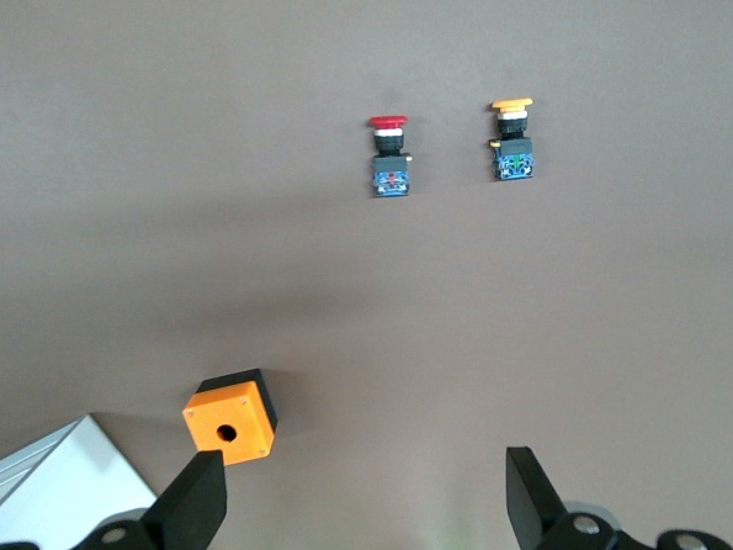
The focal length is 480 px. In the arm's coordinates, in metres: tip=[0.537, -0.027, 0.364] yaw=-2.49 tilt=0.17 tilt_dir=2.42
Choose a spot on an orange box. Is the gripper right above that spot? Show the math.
Orange box: pixel (229, 417)
Spot straight below the gripper: (371, 243)
Gap right in the image ≈ -0.154 m
Gap up in the image ≈ -0.173 m
Image right, in the arm's axes = (cos(yaw), sin(yaw)) = (cos(-2.49), sin(-2.49)) = (-0.795, -0.606)
Image up, in the arm's axes = (-sin(yaw), cos(yaw)) = (0.606, -0.795)
Move = gap right × image right + gap up × image up = -0.154 × (-0.795, -0.606) + (-0.173) × (0.606, -0.795) = (0.018, 0.231) m
New position = tip + move = (0.537, -0.027) + (0.018, 0.231) = (0.555, 0.204) m
Length of the move = √(0.018² + 0.231²) = 0.232 m
Lined up (within 0.02 m)? 0.232 ≥ 0.02, so no
